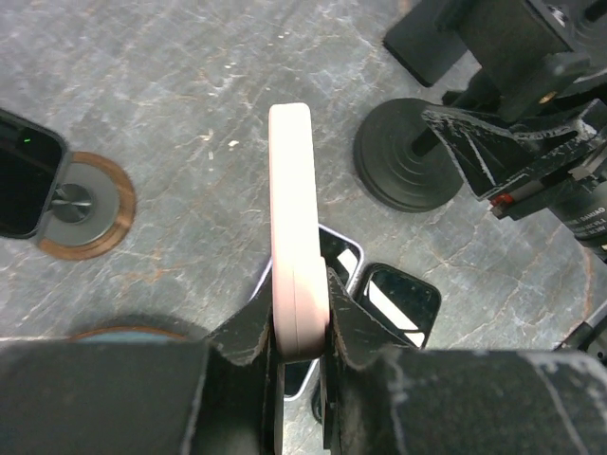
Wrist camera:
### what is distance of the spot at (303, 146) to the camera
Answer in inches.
approx. 3.9 in

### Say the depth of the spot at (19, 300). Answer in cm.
approx. 30.6 cm

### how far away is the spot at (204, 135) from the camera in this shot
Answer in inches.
approx. 13.4 in

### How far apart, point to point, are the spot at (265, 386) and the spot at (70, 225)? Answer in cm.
approx. 31.1 cm

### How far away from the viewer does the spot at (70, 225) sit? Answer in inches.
approx. 12.1 in

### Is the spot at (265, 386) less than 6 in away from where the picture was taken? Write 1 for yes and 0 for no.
1

